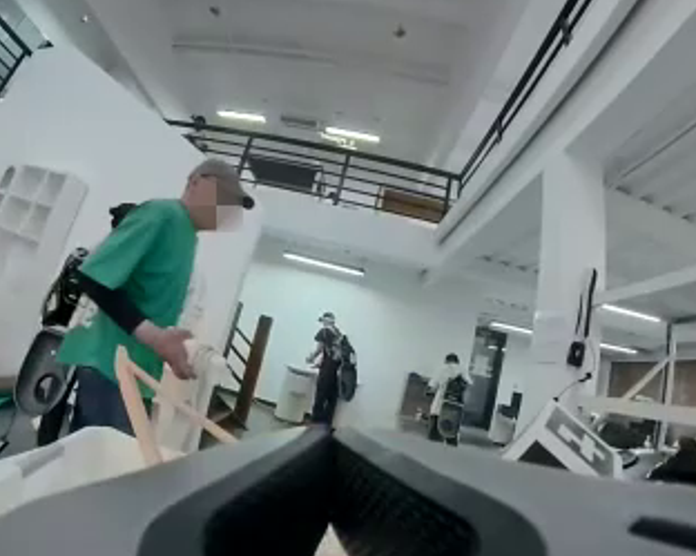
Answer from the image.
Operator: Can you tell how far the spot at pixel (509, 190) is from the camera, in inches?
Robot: Approximately 89.5 in
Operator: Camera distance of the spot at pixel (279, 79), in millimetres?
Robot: Approximately 5298 mm
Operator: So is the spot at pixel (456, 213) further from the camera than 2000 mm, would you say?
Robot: Yep
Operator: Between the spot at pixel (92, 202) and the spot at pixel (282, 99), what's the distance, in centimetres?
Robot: Approximately 444.4 cm
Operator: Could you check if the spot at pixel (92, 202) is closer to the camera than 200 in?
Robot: Yep
